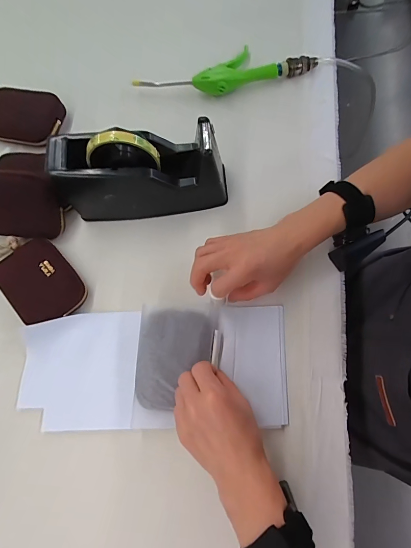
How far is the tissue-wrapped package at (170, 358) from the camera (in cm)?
34.5
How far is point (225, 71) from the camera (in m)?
0.452
